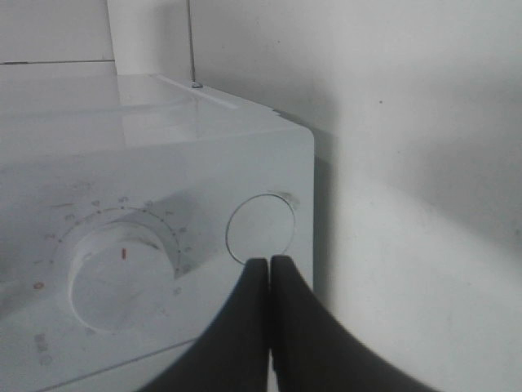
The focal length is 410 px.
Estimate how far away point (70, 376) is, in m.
0.169
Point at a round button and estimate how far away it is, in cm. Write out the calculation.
Position in the image: (261, 227)
Edge pixels: (227, 234), (294, 219)
Apparent size = √((294 - 227)² + (234 - 219)²) = 69 px
Actual size ≈ 3.4 cm
Distance = focal length · actual size / apparent size = 410 · 3.4 / 69 = 20.2 cm
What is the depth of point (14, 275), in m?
0.148
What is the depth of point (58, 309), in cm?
15.8
